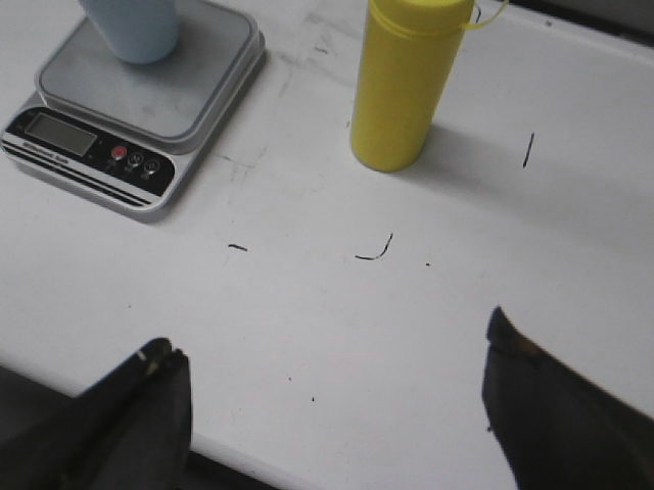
Find the distance between the point at <151, 313> and the camera. Answer: Approximately 14.3 inches
Which of these two is further from the camera: the point at <276, 125>, the point at <28, 344>? Answer: The point at <276, 125>
what depth is the point at <291, 385> at Answer: Approximately 13.6 inches
Please tell me the depth of the point at <594, 235> as seen from the camera. Answer: Approximately 16.0 inches
At what distance from the camera does the point at <135, 343> appear? Answer: Approximately 13.9 inches
Using depth, how far is the point at <139, 31> from the point at <135, 343>? Answer: Approximately 8.9 inches
In the actual world, the point at <151, 313> is how far from the point at <276, 125>? Answer: Approximately 7.4 inches
